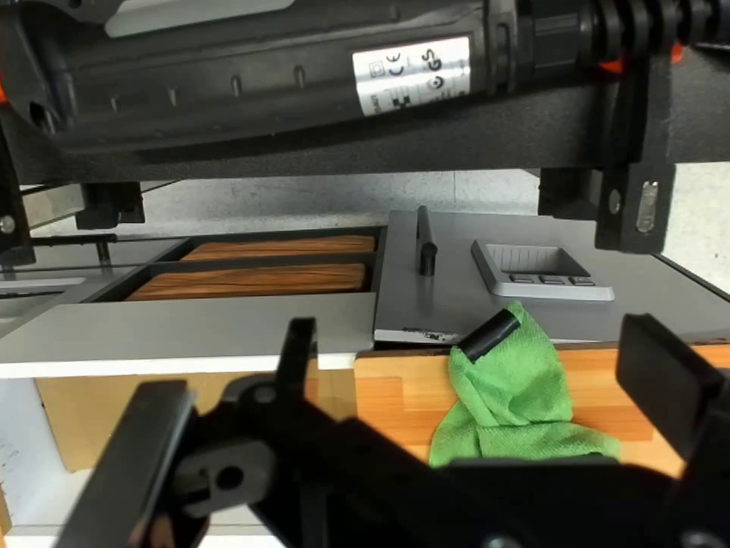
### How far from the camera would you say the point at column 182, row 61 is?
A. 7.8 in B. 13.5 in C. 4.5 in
A

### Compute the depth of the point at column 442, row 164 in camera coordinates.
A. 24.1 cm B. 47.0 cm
A

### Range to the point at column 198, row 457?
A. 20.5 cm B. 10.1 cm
B

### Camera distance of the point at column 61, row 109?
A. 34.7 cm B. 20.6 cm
B

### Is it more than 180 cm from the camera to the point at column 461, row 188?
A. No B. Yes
A

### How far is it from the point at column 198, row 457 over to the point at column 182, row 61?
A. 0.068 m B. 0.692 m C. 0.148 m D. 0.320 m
C

